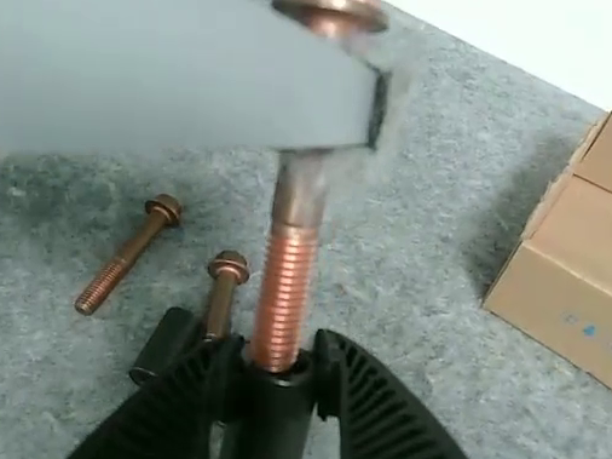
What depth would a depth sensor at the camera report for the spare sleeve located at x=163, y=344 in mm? approximately 230 millimeters
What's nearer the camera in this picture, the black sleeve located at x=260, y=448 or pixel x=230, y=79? pixel x=230, y=79
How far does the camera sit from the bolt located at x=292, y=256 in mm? approximately 110 millimeters
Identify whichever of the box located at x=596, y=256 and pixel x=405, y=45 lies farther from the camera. pixel x=405, y=45
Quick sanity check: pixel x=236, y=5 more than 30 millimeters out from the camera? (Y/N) Y
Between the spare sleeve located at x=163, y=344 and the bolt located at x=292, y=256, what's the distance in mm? approximately 139 millimeters
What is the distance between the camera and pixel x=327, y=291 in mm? approximately 275 millimeters
